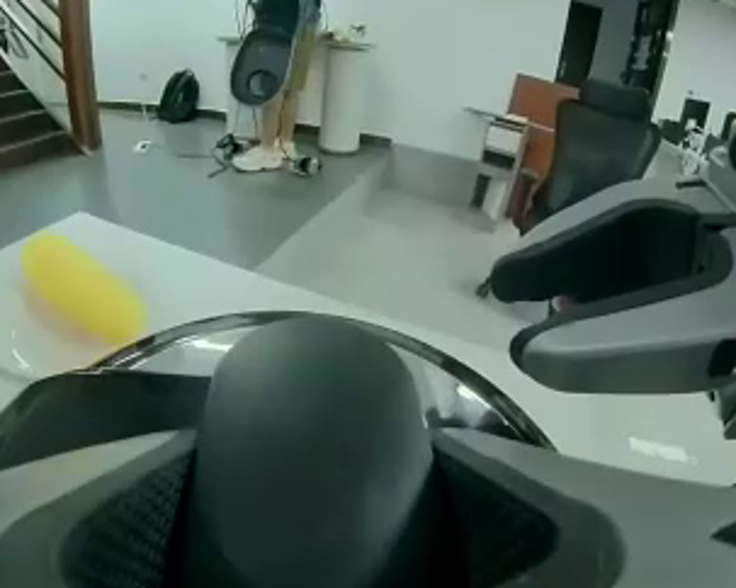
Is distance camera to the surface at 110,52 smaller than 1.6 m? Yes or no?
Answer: No
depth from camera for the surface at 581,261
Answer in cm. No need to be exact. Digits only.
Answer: 16
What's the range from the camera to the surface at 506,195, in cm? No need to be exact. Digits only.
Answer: 232
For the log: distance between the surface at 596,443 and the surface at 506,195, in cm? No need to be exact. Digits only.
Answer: 232
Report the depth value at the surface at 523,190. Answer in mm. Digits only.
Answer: 2325
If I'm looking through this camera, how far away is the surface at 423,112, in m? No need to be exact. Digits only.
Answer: 2.53
